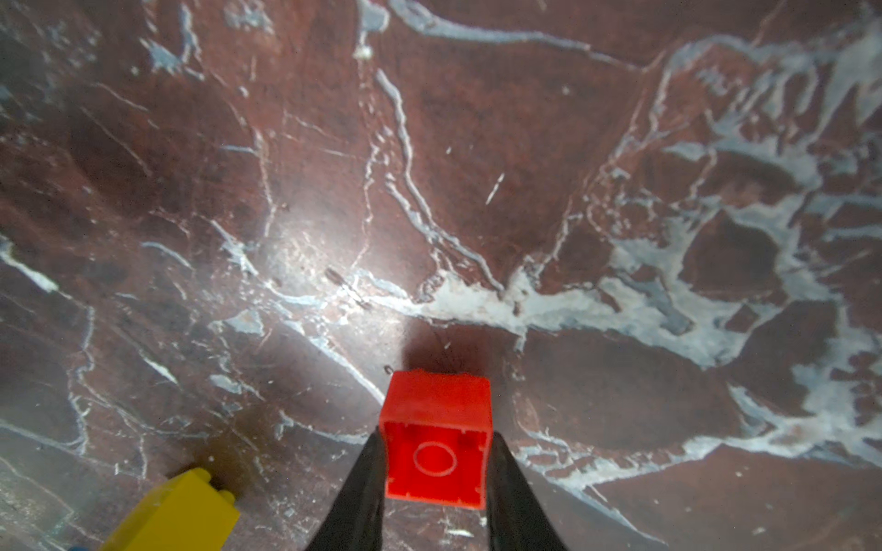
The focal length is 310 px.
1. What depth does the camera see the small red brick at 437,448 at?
93 mm.
